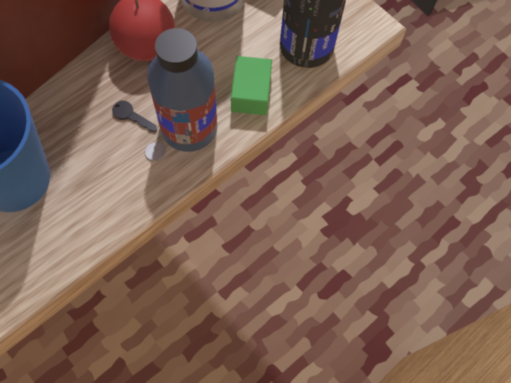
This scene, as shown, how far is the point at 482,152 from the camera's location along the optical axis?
4.883ft

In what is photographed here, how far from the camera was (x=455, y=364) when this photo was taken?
2.389 feet

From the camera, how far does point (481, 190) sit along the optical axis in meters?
1.446

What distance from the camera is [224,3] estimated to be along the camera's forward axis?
55.6 centimetres

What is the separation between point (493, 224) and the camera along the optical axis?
1.411 meters

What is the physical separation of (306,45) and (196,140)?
0.427 feet

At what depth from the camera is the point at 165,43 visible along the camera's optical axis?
42.1cm

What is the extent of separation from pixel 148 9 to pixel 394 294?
100.4 centimetres

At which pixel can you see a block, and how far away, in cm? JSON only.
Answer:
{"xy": [251, 85], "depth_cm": 51.9}

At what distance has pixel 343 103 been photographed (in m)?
1.535

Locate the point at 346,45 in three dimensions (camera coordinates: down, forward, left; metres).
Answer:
(-0.142, 0.569, -0.089)

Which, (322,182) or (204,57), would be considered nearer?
(204,57)

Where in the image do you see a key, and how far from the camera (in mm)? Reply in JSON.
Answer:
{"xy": [131, 115], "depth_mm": 529}

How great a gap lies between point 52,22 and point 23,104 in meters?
0.108

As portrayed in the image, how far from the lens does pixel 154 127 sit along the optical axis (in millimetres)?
525

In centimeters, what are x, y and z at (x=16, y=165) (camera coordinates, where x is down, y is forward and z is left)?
(-1.9, 42.2, 17.3)

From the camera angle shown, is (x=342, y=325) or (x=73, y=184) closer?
(x=73, y=184)

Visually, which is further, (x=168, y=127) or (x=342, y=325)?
(x=342, y=325)

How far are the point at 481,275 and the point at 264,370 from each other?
1.806 ft
